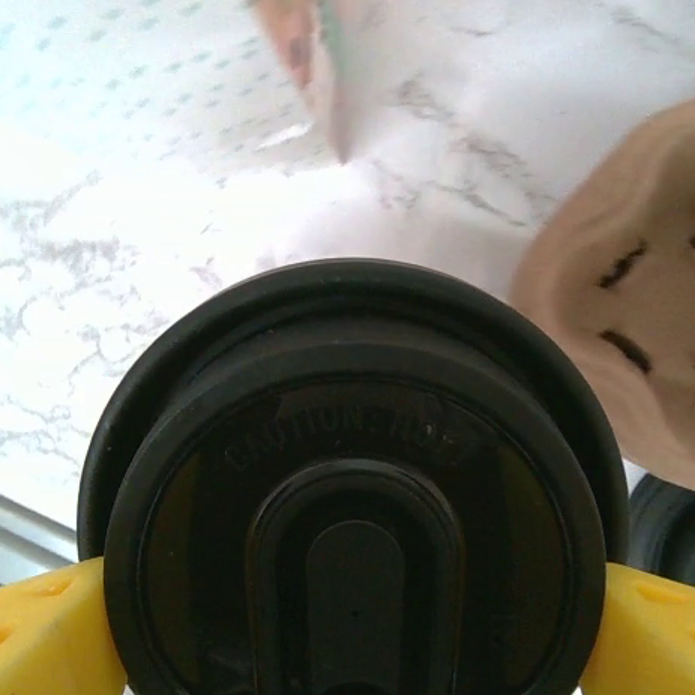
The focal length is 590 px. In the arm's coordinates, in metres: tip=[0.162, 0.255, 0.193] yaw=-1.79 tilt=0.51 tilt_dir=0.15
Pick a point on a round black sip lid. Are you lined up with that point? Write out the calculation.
Round black sip lid: pixel (350, 496)
Spot straight below the gripper: (352, 589)
Error right in the picture ≈ 0.002 m
Error up in the picture ≈ 0.017 m
Picture right, in the arm's axes = (cos(yaw), sin(yaw)) = (cos(-1.79), sin(-1.79)) = (-0.217, -0.976)
Picture up, in the arm's axes = (-sin(yaw), cos(yaw)) = (0.976, -0.217)
Move = error right * picture right + error up * picture up = 0.002 * (-0.217, -0.976) + 0.017 * (0.976, -0.217) = (0.016, -0.006) m
Goal = tip + move = (0.162, 0.255) + (0.016, -0.006) = (0.178, 0.249) m
Length of the move = sqrt(0.016^2 + (-0.006)^2) = 0.017 m
Lined up (within 0.02 m)? 0.017 < 0.02, so yes
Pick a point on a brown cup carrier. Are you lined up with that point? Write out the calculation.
Brown cup carrier: pixel (688, 330)
Spot straight below the gripper: (352, 589)
Error right in the picture ≈ 0.095 m
Error up in the picture ≈ 0.050 m
Picture right, in the arm's axes = (cos(yaw), sin(yaw)) = (cos(-1.79), sin(-1.79)) = (-0.217, -0.976)
Picture up, in the arm's axes = (-sin(yaw), cos(yaw)) = (0.976, -0.217)
Move = error right * picture right + error up * picture up = 0.095 * (-0.217, -0.976) + 0.050 * (0.976, -0.217) = (0.028, -0.104) m
Goal = tip + move = (0.162, 0.255) + (0.028, -0.104) = (0.190, 0.151) m
Length of the move = sqrt(0.028^2 + (-0.104)^2) = 0.108 m
Lined up (within 0.02 m)? 0.108 >= 0.02, so no
